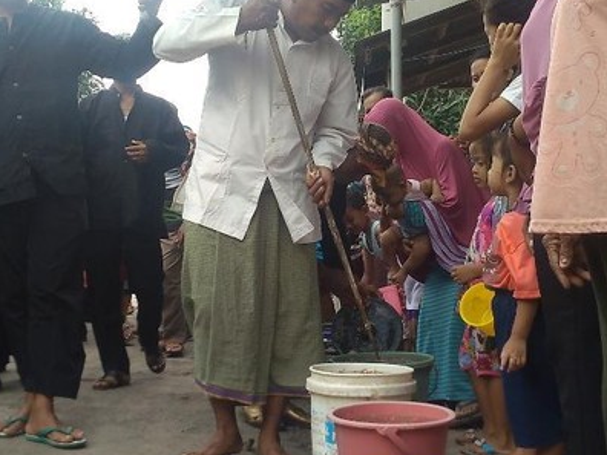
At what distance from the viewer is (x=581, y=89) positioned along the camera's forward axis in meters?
1.73

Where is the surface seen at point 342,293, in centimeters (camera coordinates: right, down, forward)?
(20, 34, 481)

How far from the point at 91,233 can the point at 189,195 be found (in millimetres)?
2108

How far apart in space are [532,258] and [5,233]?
2.27 meters

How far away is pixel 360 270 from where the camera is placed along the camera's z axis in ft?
21.2

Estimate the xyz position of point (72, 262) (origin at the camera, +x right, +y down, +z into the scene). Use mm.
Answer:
(-989, 153, 3988)

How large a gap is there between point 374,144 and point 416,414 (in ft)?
5.93

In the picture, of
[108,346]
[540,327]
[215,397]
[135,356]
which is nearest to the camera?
[540,327]

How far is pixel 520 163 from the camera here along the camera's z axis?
2.90m

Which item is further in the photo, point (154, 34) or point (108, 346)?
point (108, 346)

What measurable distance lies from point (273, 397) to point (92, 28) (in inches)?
71.8

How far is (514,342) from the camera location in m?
2.84

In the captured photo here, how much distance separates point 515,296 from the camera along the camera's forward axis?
2906mm

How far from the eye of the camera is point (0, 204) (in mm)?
3875

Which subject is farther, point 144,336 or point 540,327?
point 144,336

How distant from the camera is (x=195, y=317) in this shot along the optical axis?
11.4 ft

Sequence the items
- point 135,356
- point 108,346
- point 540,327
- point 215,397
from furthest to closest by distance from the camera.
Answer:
point 135,356
point 108,346
point 215,397
point 540,327

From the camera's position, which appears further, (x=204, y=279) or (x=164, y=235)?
(x=164, y=235)

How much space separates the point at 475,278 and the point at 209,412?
4.73 ft

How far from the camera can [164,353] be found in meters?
6.37

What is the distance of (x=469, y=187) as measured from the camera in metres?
4.46

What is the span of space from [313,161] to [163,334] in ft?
12.0

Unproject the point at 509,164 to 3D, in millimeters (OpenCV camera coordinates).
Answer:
(734, -223, 3287)
